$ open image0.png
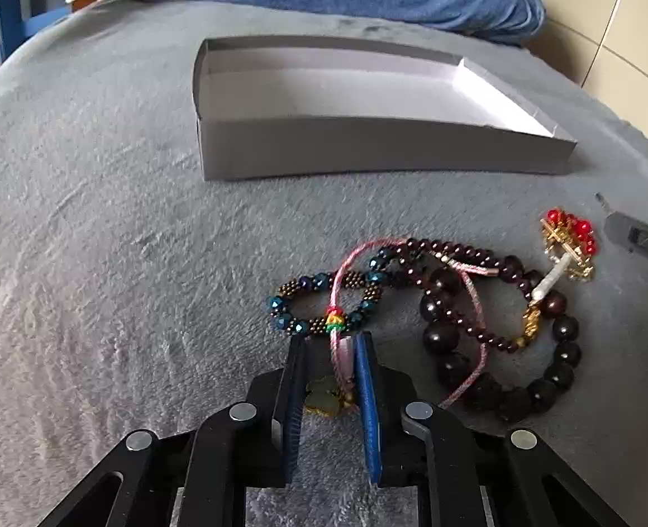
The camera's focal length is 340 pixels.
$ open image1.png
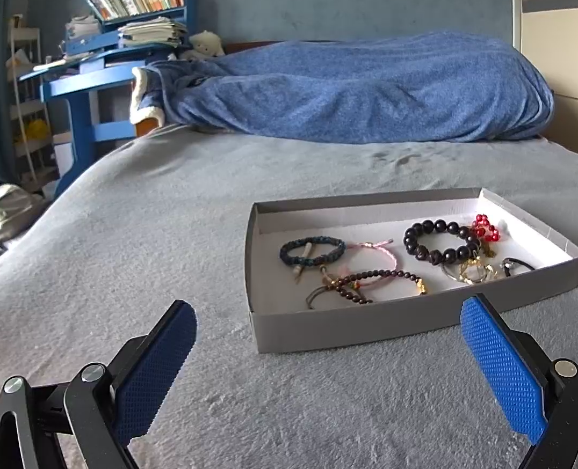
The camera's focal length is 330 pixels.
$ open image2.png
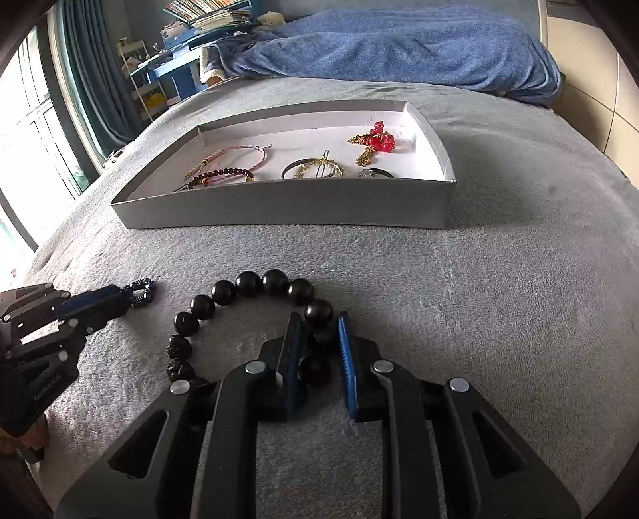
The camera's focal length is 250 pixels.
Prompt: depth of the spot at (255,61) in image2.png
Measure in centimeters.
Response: 68.0

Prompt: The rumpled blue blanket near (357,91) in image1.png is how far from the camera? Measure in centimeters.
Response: 89.5

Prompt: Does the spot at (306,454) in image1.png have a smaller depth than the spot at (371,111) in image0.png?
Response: yes

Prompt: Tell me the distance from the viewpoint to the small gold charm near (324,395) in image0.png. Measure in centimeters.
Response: 10.6

